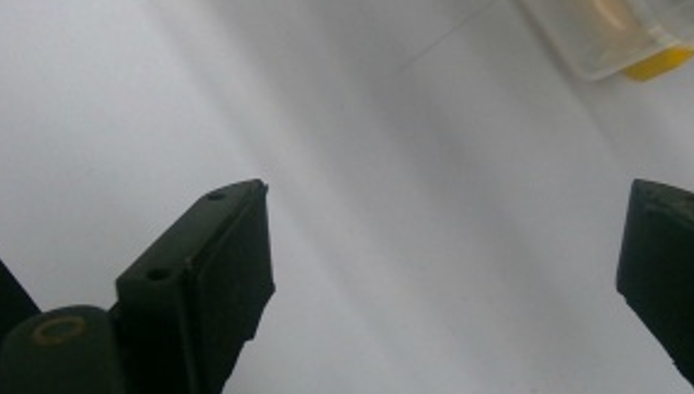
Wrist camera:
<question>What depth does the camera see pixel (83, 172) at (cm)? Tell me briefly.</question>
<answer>Pixel (83, 172) is at a depth of 27.4 cm.</answer>
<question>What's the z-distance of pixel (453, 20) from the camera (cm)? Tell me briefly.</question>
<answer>Measured from the camera, pixel (453, 20) is 26.4 cm away.</answer>
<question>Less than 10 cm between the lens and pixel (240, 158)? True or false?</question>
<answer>false</answer>
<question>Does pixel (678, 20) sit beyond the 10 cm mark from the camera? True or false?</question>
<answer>true</answer>
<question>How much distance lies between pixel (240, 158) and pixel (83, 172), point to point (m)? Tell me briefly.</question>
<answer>Between pixel (240, 158) and pixel (83, 172), the distance is 0.077 m.</answer>
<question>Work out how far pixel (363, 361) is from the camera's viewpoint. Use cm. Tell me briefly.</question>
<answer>Pixel (363, 361) lies at roughly 26.8 cm from the camera.</answer>
